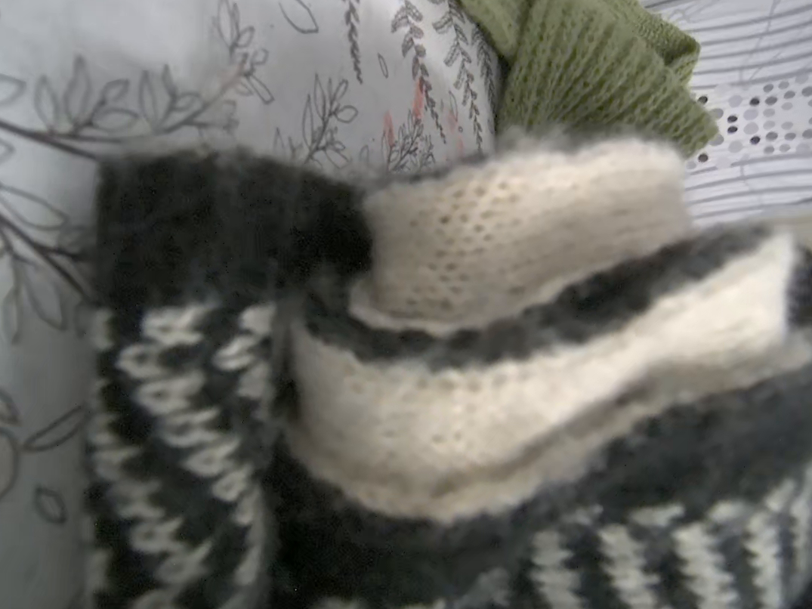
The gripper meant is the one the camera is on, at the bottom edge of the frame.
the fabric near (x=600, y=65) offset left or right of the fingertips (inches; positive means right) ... 3
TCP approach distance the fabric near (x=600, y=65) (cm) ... 13
